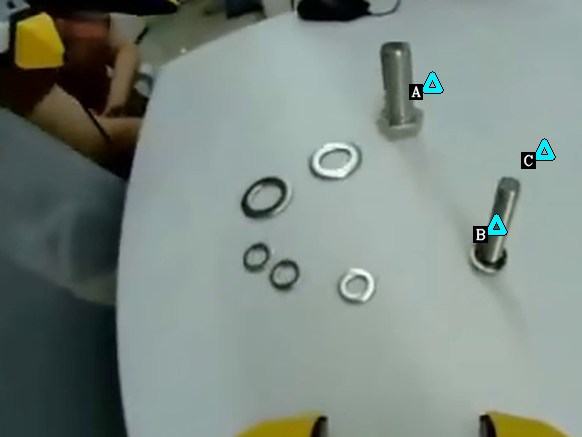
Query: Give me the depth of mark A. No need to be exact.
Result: ~0.28 m
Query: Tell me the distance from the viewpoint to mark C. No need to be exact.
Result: ~0.20 m
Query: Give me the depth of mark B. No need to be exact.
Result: ~0.13 m
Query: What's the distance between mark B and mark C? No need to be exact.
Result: ~0.12 m
